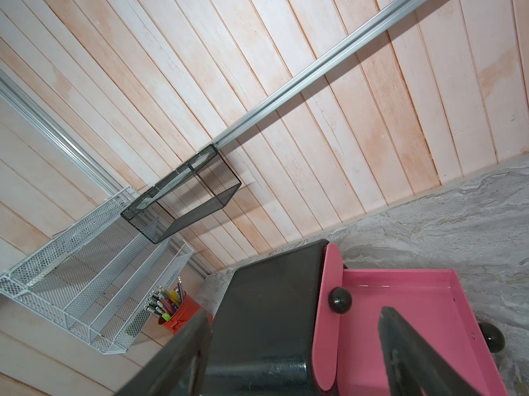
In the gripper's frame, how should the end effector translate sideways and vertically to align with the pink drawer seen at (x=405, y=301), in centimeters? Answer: 17.3 to the right / 21.5 down
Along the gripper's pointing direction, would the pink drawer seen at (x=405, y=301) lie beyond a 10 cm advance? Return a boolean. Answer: true
